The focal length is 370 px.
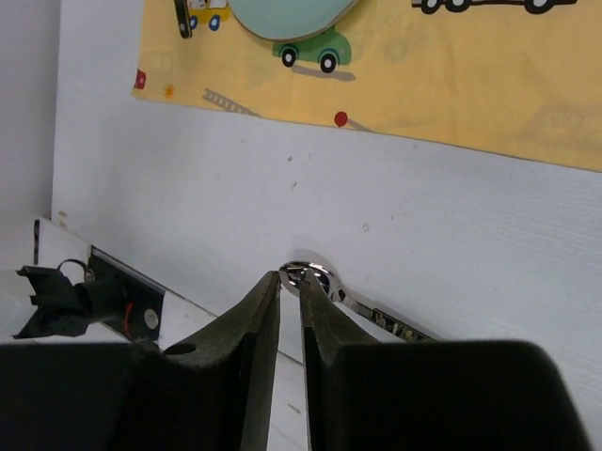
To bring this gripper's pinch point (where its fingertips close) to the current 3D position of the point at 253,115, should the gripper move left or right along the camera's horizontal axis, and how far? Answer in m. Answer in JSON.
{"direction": "left", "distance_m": 0.048}

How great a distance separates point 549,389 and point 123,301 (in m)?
0.608

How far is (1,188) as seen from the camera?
0.658 meters

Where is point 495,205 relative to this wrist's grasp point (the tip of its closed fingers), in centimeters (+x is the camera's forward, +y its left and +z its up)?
(13.1, -15.1, 3.7)

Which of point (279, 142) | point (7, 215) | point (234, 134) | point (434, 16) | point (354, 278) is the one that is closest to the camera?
point (434, 16)

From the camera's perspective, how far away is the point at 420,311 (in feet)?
1.047

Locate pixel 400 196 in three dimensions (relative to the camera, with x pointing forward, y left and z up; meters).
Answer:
(0.321, -0.084, 0.027)

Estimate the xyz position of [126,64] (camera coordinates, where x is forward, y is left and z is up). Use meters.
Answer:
(0.529, 0.253, 0.236)

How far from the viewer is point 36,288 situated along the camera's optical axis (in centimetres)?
45.2

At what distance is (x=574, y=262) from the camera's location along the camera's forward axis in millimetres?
255

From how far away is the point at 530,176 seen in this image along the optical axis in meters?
0.265

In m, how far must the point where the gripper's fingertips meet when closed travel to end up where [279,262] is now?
0.254

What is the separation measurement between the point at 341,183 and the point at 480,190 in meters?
0.121

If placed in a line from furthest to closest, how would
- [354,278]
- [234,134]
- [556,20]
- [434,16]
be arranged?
[234,134] → [354,278] → [434,16] → [556,20]

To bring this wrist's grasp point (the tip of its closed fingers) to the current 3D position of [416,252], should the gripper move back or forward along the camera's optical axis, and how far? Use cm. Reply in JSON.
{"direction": "forward", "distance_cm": 16.8}

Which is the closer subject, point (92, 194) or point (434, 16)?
point (434, 16)

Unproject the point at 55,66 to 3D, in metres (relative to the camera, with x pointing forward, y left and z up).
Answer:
(0.661, 0.446, 0.292)

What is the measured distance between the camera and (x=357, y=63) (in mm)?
331

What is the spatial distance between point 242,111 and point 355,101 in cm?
13.9

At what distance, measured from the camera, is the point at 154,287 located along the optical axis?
0.528 m

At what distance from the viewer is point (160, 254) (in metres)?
0.521

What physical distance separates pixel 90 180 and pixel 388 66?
522mm

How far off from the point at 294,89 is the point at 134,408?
372 mm

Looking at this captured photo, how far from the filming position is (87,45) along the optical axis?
586 millimetres

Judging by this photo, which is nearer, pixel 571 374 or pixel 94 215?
pixel 571 374

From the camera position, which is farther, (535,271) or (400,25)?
(400,25)

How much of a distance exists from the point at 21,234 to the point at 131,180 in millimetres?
339
